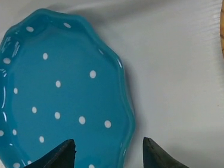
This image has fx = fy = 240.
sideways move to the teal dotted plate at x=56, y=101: Left 6 centimetres
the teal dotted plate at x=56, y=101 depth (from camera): 24 centimetres
